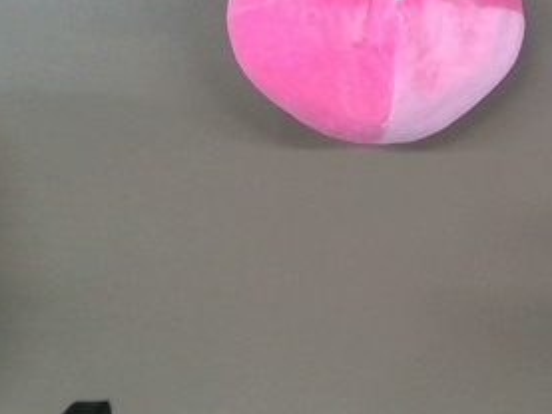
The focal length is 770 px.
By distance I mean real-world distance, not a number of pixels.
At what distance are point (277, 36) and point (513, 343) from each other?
1.016 ft

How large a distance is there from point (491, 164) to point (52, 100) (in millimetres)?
325

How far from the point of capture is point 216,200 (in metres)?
0.592

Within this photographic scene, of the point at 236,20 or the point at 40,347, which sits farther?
the point at 40,347

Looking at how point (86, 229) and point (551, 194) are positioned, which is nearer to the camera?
point (551, 194)

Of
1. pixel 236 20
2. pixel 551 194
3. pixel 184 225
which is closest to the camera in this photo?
pixel 236 20

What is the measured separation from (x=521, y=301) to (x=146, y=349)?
291 millimetres

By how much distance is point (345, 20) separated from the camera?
42.0 centimetres

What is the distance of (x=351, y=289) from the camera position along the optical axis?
59.5cm

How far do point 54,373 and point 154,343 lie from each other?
0.082 m

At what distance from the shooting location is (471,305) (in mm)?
586

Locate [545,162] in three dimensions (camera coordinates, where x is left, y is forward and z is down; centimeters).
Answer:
(-20.0, 55.4, -3.3)

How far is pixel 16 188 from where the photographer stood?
60.8cm

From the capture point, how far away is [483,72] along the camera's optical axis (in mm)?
451

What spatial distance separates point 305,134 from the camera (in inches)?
22.49

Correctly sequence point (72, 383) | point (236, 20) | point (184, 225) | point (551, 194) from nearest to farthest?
point (236, 20) → point (551, 194) → point (184, 225) → point (72, 383)

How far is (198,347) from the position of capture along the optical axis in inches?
24.45

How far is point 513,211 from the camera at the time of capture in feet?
1.855

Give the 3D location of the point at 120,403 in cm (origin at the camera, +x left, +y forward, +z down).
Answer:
(11.8, 64.0, 15.2)

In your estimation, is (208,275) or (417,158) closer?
(417,158)

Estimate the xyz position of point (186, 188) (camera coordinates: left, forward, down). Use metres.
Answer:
(0.065, 0.592, -0.015)

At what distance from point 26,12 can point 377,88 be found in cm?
28.1

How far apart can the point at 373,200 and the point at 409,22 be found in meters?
0.189
